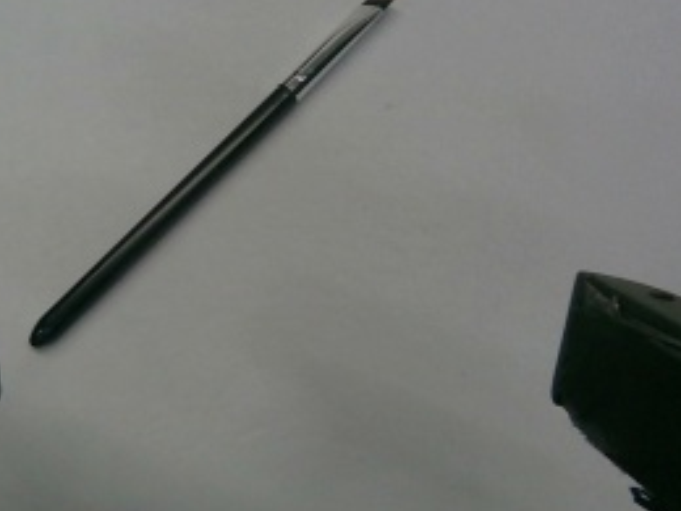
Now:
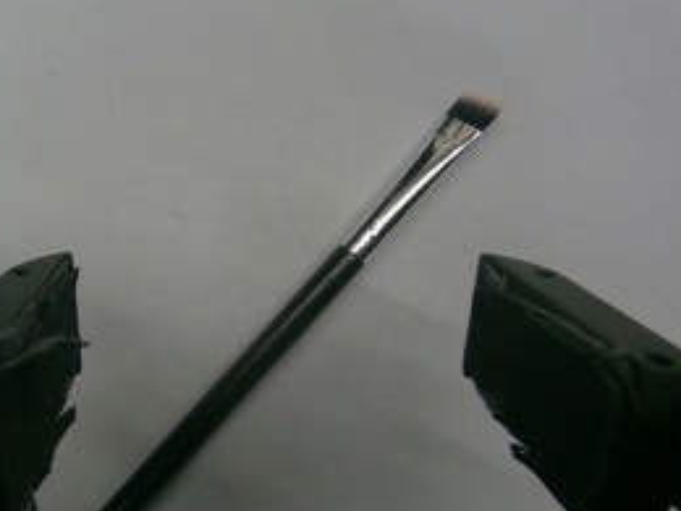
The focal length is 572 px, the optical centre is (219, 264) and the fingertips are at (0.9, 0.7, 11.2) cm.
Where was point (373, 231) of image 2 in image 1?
[306, 75]
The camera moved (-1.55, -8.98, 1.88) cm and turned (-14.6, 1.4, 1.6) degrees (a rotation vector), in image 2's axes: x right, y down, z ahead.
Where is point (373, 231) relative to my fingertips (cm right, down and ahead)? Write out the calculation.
Same point in image 1: (306, 75)
Lens distortion: small
Corrected for the turn = (306, 75) rotated by (14.6, -1.4, -1.6) degrees = (294, -107)
Shift in y = -107 - 231 = -338 px
Pixels from centre = -107 - 264 = -371 px
Depth = (focal length * move down - pixels from centre * move ahead) / shift = (572 * (-8.98) - (-371) * 1.88) / (-338) = (-5136.56 - (-697.48)) / (-338) = -4439.08 / (-338) = 13.1 cm
Right of the camera = (x - centre x) * depth / focal length = (373 - 219) * 13.1 / 572 = 3.5 cm
Down from the camera = (y - centre y) * depth / focal length = (231 - 264) * 13.1 / 572 = -0.8 cm
Offset = (right, down, depth) - fingertips = (3.5, -0.8, 13.1) - (0.9, 0.7, 11.2) = (2.6, -1.5, 1.9) cm
Between the fingers? no
